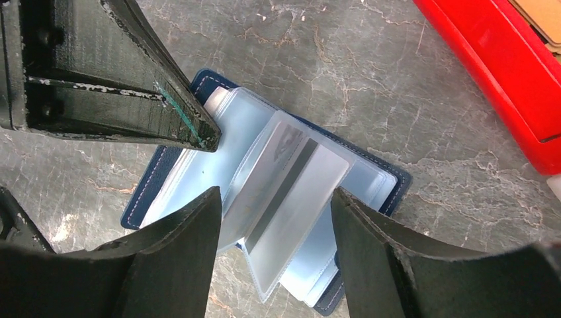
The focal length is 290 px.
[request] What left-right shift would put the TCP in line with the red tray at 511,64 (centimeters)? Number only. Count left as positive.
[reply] -10.6
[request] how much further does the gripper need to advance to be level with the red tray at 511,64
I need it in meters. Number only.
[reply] 0.032
